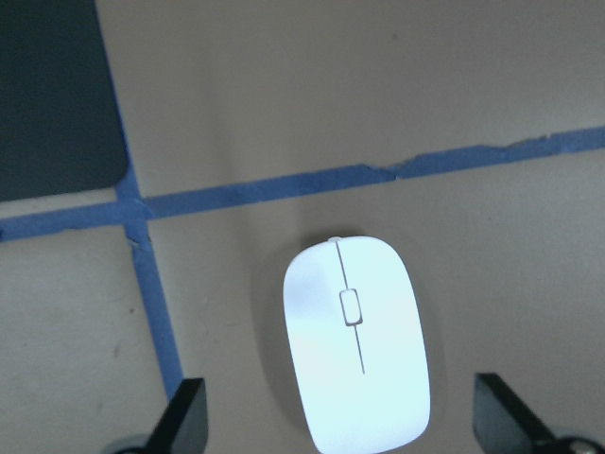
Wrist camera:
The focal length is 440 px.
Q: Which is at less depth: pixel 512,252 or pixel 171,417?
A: Pixel 171,417
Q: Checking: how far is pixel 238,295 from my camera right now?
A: Around 203 millimeters
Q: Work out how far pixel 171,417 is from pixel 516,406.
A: Around 95 millimeters
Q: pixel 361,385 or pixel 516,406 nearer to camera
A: Pixel 516,406
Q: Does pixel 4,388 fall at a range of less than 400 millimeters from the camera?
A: Yes
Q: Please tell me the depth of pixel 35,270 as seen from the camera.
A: Around 192 millimeters
